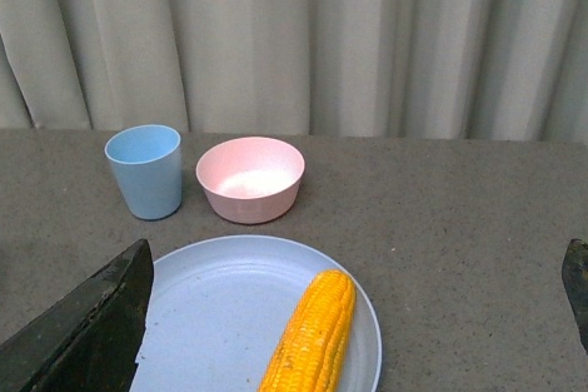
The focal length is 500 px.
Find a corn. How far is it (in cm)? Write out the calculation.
Position in the image: (304, 357)
Opposite edges: (278, 346), (340, 373)
Size in pixels = sqrt((340 - 278)^2 + (373 - 346)^2) = 68 px
Physical size ≈ 4.7 cm
Distance from the camera = focal length * physical size / size in pixels = 500 * 4.7 / 68 = 34.6 cm
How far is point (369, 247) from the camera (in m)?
0.509
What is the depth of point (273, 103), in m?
0.681
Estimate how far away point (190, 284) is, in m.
0.456
